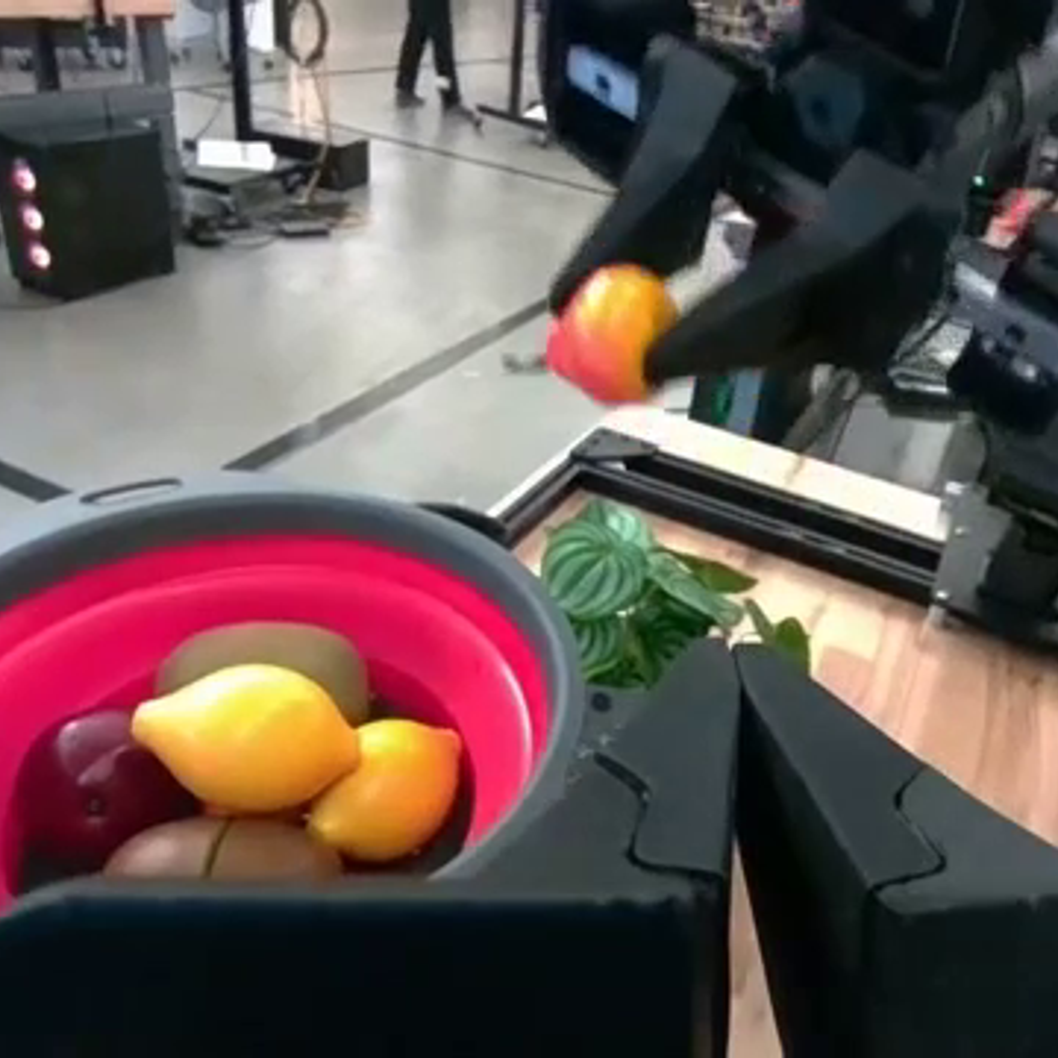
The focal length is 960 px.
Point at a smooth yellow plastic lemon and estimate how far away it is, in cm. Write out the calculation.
Position in the image: (251, 739)
Edge pixels: (215, 671), (278, 810)
Apparent size = √((278 − 215)² + (810 − 671)²) = 153 px
True size ≈ 4.6 cm
Distance = focal length × true size ÷ apparent size = 960 × 4.6 ÷ 153 = 28.9 cm
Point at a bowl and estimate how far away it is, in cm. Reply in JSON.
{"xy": [30, 645], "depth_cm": 30.1}
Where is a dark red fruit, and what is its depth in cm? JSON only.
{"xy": [95, 794], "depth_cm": 27.6}
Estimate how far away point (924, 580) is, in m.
0.74
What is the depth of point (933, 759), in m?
0.59
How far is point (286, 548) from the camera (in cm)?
35.3
